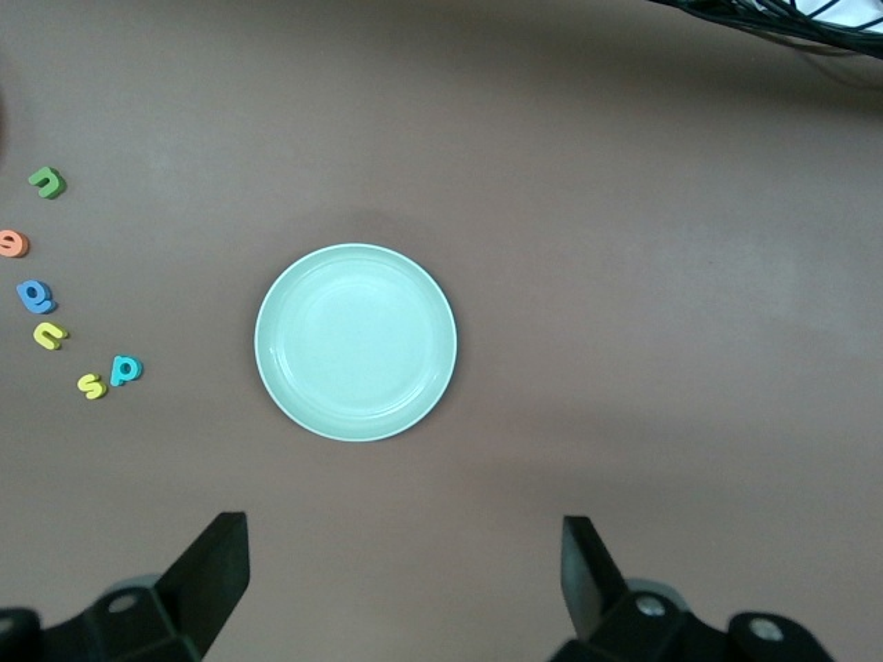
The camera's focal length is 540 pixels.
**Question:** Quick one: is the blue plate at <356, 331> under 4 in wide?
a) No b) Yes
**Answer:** a

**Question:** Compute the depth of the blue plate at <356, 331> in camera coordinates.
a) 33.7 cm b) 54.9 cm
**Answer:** b

